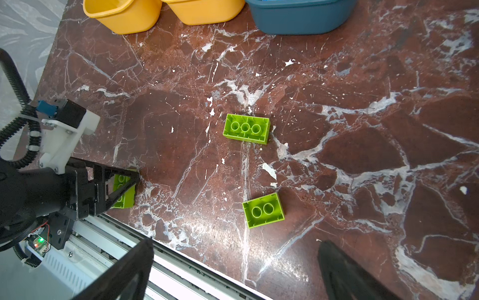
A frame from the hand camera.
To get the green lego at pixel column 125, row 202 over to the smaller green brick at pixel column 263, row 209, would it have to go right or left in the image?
right
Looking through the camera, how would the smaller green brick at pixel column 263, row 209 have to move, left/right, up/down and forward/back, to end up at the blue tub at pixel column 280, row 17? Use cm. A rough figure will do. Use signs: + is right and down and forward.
3, -24, 1
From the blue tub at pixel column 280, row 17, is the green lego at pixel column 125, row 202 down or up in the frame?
down
